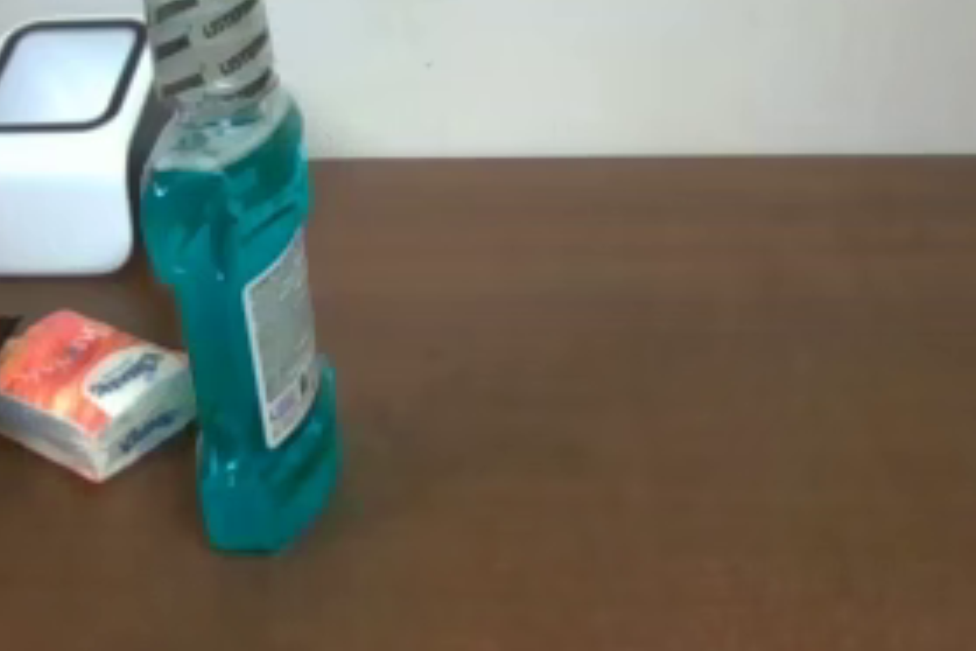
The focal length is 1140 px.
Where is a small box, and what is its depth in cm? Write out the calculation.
Location: (92, 386)
Opposite edges: (59, 463), (123, 334)
Size in pixels = √((123 - 59)² + (463 - 334)²) = 144 px
Actual size ≈ 5.1 cm
Distance = focal length · actual size / size in pixels = 1140 · 5.1 / 144 = 40.4 cm
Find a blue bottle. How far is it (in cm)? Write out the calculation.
Location: (222, 190)
Opposite edges: (156, 265), (302, 248)
Size in pixels = √((302 - 156)² + (265 - 248)²) = 147 px
Actual size ≈ 4.1 cm
Distance = focal length · actual size / size in pixels = 1140 · 4.1 / 147 = 31.8 cm
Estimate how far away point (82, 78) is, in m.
0.54
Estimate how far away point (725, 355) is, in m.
0.45
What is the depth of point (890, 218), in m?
0.54
